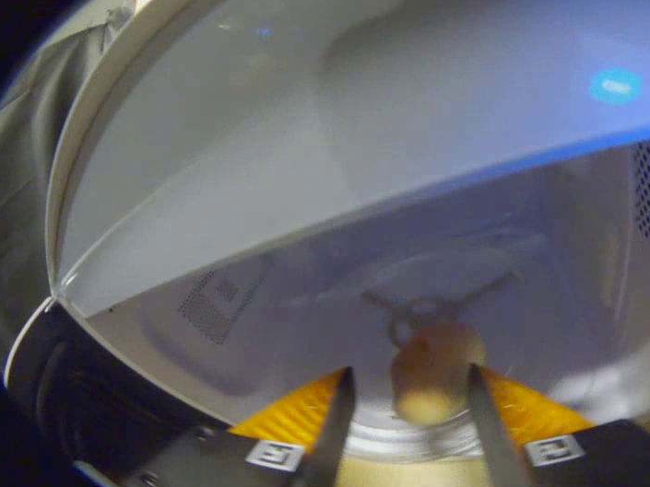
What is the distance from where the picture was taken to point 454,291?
9.00 inches

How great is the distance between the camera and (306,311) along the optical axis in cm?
29.6

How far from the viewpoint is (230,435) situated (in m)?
0.078

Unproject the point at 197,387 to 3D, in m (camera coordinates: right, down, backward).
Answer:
(-0.102, 0.113, -0.178)

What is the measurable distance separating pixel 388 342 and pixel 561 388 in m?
0.138

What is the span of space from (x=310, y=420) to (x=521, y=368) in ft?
0.450

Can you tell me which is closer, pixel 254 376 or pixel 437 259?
pixel 254 376

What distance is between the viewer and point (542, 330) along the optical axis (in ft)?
0.504

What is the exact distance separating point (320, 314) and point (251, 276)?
84 mm

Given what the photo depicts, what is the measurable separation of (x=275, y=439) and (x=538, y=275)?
228 millimetres

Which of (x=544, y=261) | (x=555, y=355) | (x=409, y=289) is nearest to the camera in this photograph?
(x=555, y=355)

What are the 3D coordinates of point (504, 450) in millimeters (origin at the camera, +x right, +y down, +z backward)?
(49, 76, -58)

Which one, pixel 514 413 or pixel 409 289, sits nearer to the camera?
pixel 514 413

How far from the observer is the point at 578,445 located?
41mm

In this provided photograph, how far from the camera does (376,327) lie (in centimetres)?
24.2

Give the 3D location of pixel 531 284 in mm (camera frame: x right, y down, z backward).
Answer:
(160, 38, -191)

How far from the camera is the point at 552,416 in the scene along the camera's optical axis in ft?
0.206

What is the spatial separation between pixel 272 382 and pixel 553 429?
221 millimetres

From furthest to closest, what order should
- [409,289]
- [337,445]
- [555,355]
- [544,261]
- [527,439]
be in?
1. [409,289]
2. [544,261]
3. [555,355]
4. [337,445]
5. [527,439]

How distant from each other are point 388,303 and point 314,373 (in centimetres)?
9.7

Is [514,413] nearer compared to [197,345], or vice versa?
[514,413]

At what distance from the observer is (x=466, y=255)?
254mm

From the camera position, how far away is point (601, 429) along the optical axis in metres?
0.041
